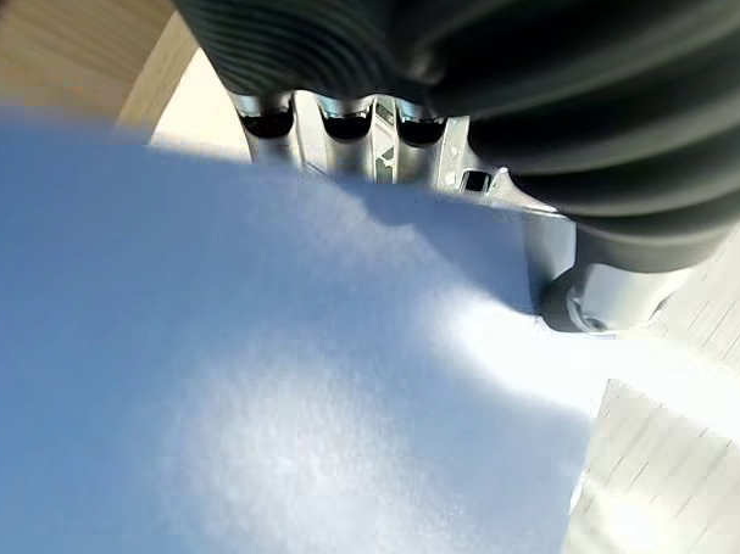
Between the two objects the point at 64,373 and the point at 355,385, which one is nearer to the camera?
the point at 64,373

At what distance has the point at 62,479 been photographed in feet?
0.176

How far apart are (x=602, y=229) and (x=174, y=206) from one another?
6.8 cm

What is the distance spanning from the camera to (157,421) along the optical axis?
6.0 cm

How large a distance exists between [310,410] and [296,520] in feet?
0.137

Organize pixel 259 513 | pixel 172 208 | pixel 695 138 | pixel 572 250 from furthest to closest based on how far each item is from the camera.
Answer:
pixel 572 250, pixel 259 513, pixel 172 208, pixel 695 138

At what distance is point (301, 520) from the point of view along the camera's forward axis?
0.094m

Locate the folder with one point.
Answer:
(228, 391)

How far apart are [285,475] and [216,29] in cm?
7.8

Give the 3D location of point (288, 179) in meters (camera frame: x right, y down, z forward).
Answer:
(-0.015, -0.018, 0.071)

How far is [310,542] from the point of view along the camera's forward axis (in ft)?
0.313

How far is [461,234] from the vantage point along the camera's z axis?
9.0 cm

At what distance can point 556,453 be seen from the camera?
0.487 ft

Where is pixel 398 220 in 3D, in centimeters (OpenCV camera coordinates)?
(0.6, -1.2, 8.2)

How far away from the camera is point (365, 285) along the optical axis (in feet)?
0.259

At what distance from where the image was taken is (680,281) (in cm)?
6.8

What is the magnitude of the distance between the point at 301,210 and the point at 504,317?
0.197 feet

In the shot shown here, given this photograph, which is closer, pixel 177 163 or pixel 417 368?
pixel 177 163
